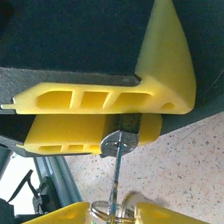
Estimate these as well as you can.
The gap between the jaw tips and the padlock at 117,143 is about 0.027m.
